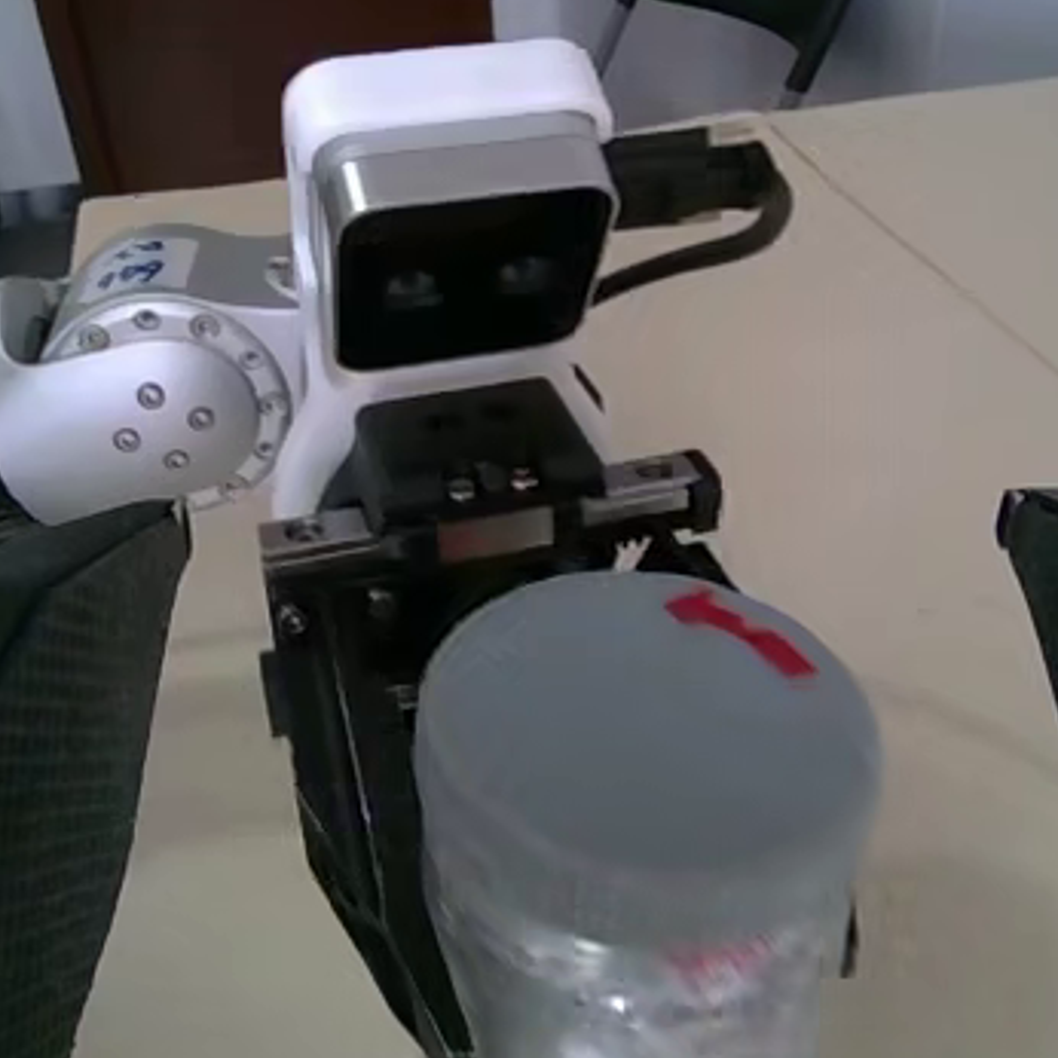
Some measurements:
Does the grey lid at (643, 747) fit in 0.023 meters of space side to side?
No.

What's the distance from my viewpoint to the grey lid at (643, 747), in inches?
4

